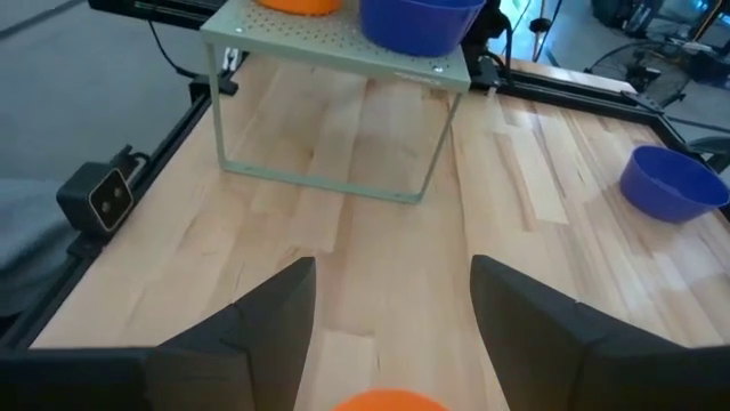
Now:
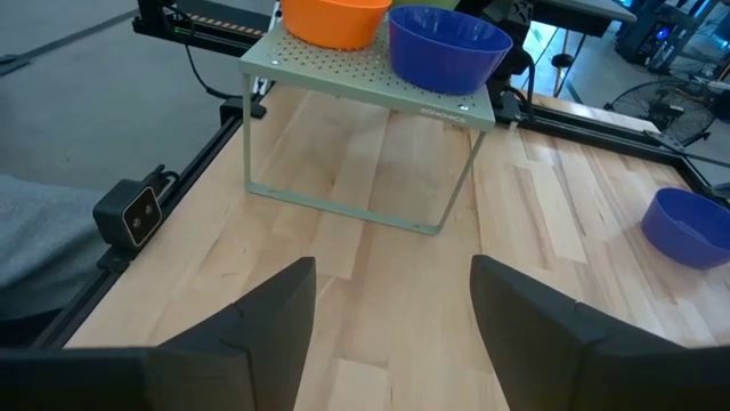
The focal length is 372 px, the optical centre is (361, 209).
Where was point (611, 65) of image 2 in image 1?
[589, 30]
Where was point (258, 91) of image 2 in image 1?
[228, 67]
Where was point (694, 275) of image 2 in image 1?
[669, 230]
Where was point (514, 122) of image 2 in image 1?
[493, 88]
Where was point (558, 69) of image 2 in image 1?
[536, 34]
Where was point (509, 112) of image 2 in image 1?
[487, 78]
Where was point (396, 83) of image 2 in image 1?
[367, 48]
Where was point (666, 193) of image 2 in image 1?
[643, 151]
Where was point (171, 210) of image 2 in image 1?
[143, 193]
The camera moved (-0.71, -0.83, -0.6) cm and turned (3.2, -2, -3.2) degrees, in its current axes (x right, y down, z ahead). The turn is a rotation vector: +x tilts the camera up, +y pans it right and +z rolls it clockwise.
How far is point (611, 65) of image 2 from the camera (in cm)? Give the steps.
Match in image 1: (589, 30)
Lens distortion: small
Without the rotation = (589, 30) rotated by (-3.2, 2, 3.2) degrees = (611, 64)
Disparity in y = 64 - 65 = -1 px, too small to triangulate
Depth by eye: about 383.3 cm
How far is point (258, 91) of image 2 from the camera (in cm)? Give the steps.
Match in image 1: (228, 67)
Lens distortion: small
Without the rotation = (228, 67) rotated by (-3.2, 2, 3.2) degrees = (252, 85)
Disparity in x = 252 - 258 = -6 px, too small to triangulate
Depth by eye: about 58.9 cm
